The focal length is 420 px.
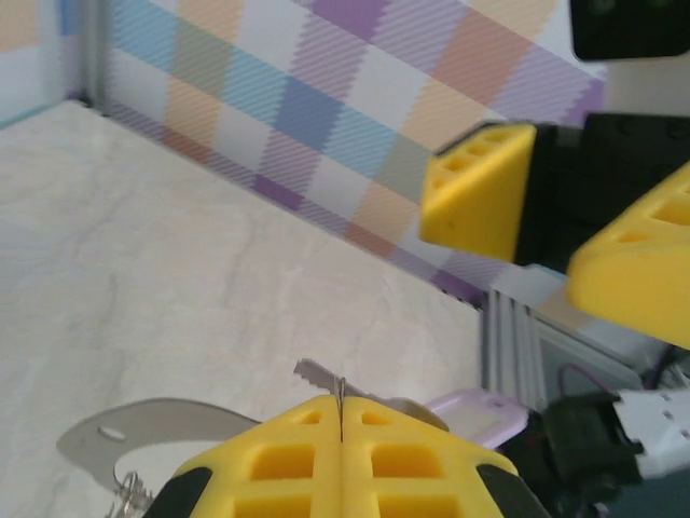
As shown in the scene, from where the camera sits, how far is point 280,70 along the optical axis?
59.7cm

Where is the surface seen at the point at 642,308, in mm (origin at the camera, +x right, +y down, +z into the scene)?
(71, 11, 98)

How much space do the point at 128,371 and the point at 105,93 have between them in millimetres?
502

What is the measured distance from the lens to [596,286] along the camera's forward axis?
0.10m

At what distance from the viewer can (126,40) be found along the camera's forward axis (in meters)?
0.63

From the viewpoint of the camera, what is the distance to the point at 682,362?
65.2 cm

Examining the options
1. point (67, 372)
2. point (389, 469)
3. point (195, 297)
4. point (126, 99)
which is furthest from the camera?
point (126, 99)

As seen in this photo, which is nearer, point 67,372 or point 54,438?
point 54,438

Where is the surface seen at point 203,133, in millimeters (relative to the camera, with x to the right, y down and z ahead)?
(-223, -208, 692)

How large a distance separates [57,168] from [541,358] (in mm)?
731

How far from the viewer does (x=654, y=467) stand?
1.188 feet

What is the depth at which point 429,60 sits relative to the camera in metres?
0.54

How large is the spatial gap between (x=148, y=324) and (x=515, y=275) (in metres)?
0.56

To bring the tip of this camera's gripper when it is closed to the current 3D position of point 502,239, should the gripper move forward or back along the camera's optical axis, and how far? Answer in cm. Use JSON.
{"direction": "forward", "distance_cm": 8.2}

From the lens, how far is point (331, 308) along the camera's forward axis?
1.820 feet

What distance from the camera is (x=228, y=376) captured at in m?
0.44

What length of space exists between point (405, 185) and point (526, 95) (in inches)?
7.99

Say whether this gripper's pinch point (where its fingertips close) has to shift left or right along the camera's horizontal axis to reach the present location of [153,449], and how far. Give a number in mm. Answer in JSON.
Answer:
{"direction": "left", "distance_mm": 160}

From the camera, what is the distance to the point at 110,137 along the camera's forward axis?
0.61 meters

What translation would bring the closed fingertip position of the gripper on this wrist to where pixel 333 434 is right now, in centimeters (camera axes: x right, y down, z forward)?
(-0.2, -0.5, -2.0)

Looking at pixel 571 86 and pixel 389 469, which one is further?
pixel 571 86

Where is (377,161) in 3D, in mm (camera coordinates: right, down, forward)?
(59, -150, 641)

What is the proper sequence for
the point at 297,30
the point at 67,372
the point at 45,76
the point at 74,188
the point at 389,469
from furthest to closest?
1. the point at 45,76
2. the point at 297,30
3. the point at 74,188
4. the point at 67,372
5. the point at 389,469

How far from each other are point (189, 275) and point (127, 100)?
380 mm

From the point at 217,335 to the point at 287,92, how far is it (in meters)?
0.36

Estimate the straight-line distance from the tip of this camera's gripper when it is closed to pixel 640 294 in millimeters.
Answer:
74

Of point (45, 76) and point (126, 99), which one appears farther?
point (126, 99)
